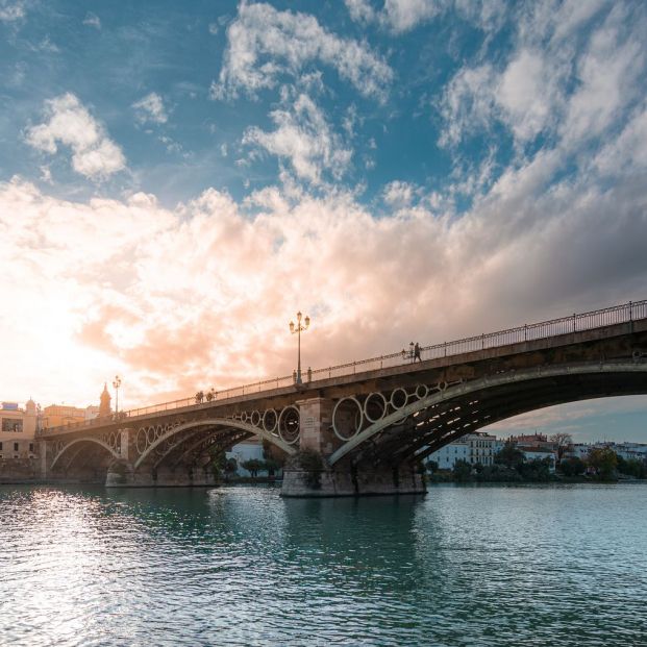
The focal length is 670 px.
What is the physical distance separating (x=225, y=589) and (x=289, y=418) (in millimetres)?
42050

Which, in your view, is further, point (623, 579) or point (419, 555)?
point (419, 555)

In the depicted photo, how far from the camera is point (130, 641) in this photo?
1241cm

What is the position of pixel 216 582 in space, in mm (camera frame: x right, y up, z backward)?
(-2856, -6903, -17828)

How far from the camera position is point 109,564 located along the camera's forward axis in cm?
2127

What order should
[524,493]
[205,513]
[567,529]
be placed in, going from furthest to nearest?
[524,493], [205,513], [567,529]

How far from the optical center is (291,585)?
692 inches

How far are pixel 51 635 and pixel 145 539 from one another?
15948 millimetres

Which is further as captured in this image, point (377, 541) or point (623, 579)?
point (377, 541)

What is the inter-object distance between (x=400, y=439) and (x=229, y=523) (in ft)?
61.1

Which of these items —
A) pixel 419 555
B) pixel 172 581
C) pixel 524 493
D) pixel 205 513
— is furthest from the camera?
pixel 524 493

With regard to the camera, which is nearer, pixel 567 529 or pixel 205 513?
pixel 567 529

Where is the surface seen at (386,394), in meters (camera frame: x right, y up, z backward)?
(4.59, -5.20, -49.16)

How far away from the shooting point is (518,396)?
4588cm

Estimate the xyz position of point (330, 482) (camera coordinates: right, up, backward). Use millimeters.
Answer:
(550, -12022, -50531)

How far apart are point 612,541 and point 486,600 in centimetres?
1467

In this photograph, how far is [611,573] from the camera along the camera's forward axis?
64.7 ft

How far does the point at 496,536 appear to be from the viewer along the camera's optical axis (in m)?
29.2

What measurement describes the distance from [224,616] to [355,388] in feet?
116

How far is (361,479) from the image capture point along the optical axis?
53.4 m

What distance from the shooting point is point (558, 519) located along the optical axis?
38.4 meters

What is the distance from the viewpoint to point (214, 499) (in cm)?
5881

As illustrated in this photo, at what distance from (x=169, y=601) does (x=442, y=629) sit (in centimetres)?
637
